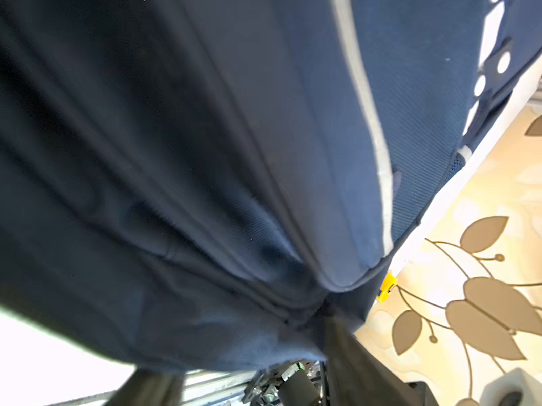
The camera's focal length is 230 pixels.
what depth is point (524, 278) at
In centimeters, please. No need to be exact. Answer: 51 cm.
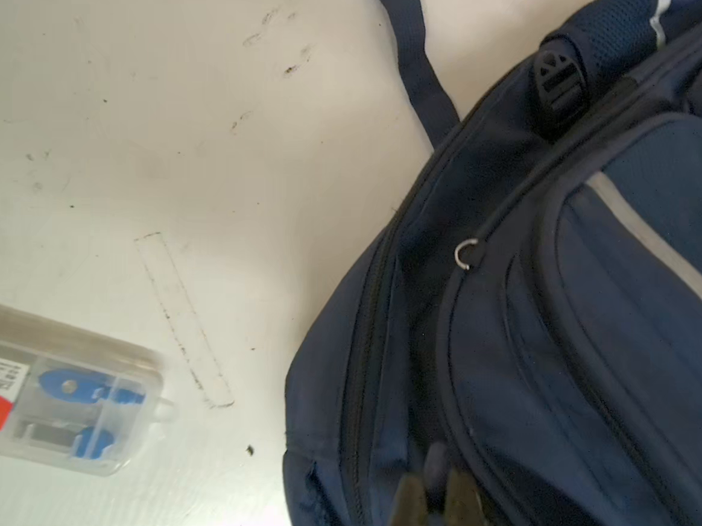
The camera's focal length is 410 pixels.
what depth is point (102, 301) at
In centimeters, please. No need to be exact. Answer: 23 cm.
